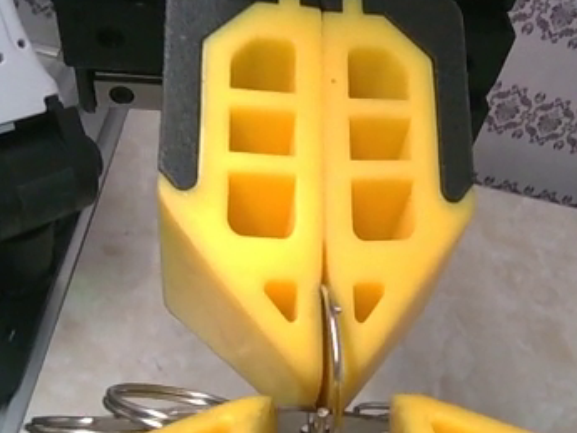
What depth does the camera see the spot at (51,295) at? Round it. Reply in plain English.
Seen from the camera, the spot at (51,295) lies at a depth of 50 centimetres.
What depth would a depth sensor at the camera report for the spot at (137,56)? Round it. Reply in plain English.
Looking through the camera, the spot at (137,56) is about 14 centimetres away.
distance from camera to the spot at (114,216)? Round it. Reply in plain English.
The depth of the spot at (114,216) is 57 centimetres.
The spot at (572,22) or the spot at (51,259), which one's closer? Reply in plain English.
Comparing how far the spot at (51,259) and the spot at (572,22) are from the camera, the nearer is the spot at (51,259).
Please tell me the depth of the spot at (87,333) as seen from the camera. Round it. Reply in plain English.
The spot at (87,333) has a depth from the camera of 48 centimetres.
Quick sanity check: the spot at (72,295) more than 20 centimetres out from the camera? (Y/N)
Y.
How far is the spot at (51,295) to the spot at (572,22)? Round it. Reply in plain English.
Going straight from the spot at (51,295) to the spot at (572,22) covers 59 centimetres.
